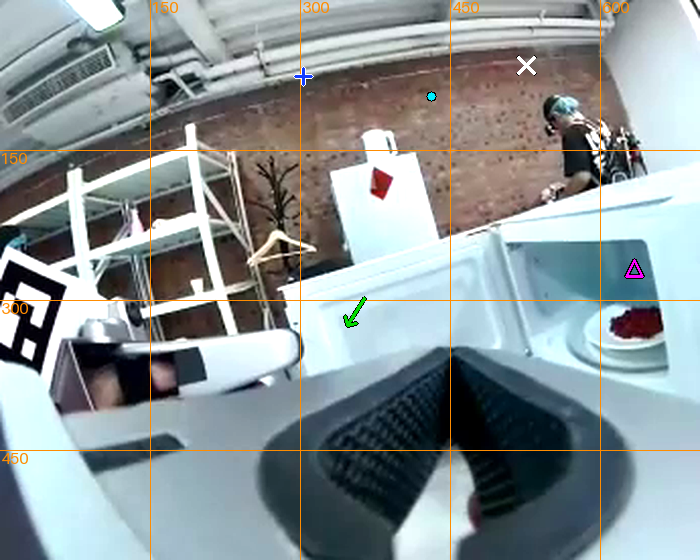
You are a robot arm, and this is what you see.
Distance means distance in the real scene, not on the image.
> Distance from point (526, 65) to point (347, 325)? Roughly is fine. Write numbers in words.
two hundred sixty-nine centimetres
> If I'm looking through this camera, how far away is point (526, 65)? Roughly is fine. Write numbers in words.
one hundred eighty-two centimetres
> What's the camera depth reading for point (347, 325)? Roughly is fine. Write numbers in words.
forty-three centimetres
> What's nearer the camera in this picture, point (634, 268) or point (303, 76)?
point (634, 268)
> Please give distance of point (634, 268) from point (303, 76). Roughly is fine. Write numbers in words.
two hundred thirty-nine centimetres
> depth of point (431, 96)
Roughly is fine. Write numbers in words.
one hundred ninety-six centimetres
